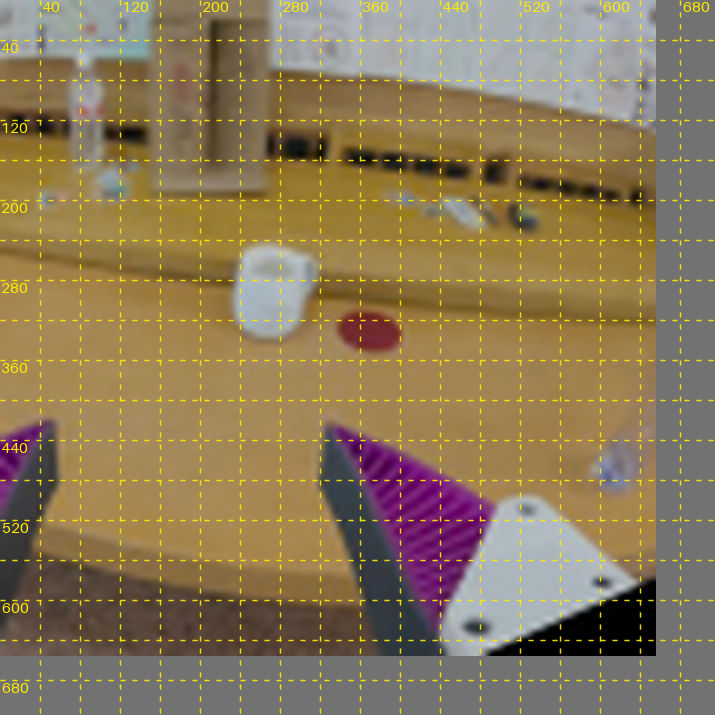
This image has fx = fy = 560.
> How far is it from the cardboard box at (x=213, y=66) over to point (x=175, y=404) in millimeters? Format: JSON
{"estimate_mm": 657}
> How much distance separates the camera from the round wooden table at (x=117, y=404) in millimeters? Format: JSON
{"estimate_mm": 594}
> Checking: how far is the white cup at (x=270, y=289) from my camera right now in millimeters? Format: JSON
{"estimate_mm": 679}
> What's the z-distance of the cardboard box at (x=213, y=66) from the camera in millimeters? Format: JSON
{"estimate_mm": 936}
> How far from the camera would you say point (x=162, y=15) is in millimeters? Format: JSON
{"estimate_mm": 822}
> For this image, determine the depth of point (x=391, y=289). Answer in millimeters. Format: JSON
{"estimate_mm": 831}
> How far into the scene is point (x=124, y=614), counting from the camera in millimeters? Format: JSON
{"estimate_mm": 1042}
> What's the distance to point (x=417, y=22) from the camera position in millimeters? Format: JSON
{"estimate_mm": 1025}
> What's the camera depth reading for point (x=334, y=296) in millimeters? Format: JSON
{"estimate_mm": 835}
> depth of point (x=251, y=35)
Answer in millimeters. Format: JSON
{"estimate_mm": 901}
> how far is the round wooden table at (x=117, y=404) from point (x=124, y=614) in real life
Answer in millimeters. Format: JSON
{"estimate_mm": 732}
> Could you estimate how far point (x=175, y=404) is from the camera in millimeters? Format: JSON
{"estimate_mm": 612}
